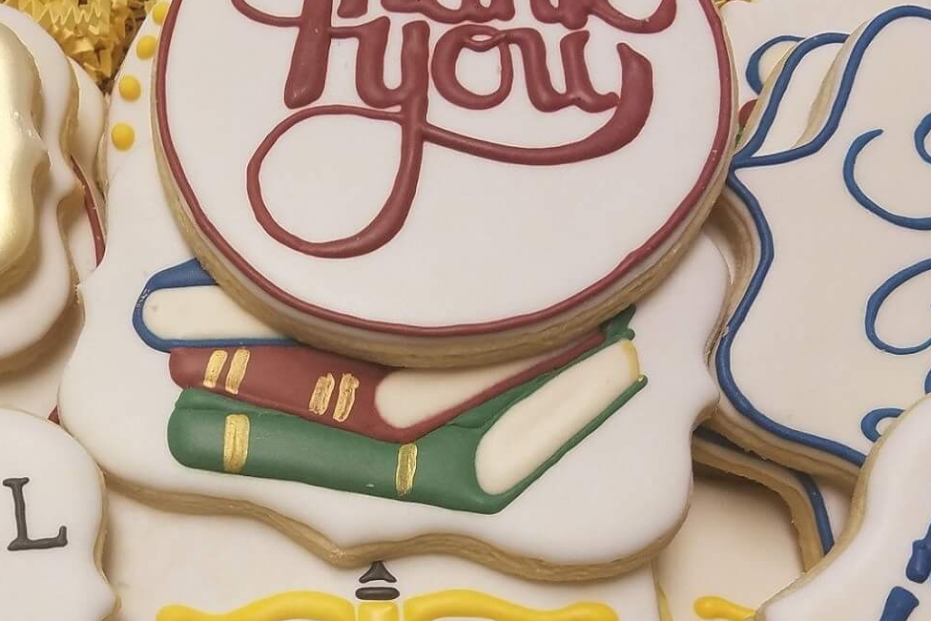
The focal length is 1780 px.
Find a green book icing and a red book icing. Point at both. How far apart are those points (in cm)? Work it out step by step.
Green book icing: pixel (366, 456), depth ≈ 24.6 cm
Red book icing: pixel (357, 384), depth ≈ 25.0 cm
Offset in the image plane ≈ 1.0 cm
Depth offset = 25.0 − 24.6 = 0.4 cm
Distance = √(offset in the image plane² + depth offset²) = √(1.0² + 0.4²) = 1.1 cm
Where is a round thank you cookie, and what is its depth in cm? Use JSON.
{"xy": [442, 106], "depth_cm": 25.0}
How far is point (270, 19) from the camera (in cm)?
25.6
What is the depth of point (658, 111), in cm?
25.0
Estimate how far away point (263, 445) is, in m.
0.25
